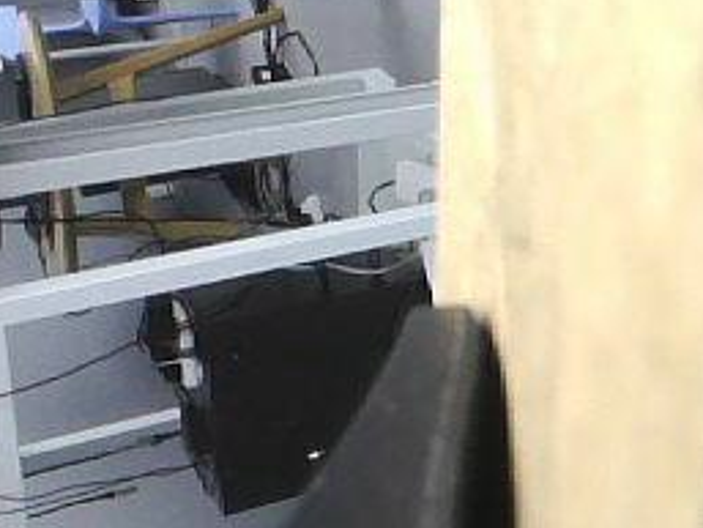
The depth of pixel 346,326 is 2.35 metres.
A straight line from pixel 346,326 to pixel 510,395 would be 2.25 metres long.
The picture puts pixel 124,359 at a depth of 2.62 metres.
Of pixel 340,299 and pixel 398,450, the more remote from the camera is pixel 340,299.
